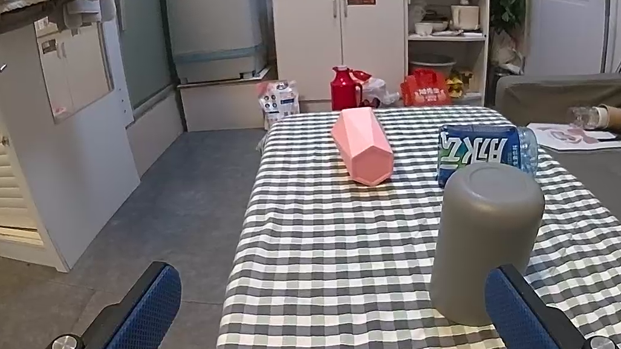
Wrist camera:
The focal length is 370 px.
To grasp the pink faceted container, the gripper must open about 53 mm.
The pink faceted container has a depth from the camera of 427 mm.
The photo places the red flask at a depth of 1677 mm.
